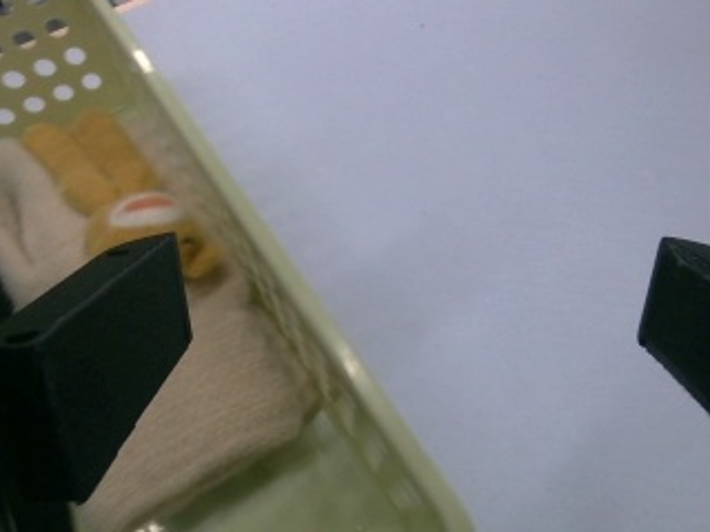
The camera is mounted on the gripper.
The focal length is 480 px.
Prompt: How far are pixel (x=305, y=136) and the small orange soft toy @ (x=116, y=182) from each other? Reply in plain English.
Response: Pixel (x=305, y=136) and the small orange soft toy @ (x=116, y=182) sit about 10cm from each other.

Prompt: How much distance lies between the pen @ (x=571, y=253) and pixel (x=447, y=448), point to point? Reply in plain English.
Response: I can't find the pen in this picture.

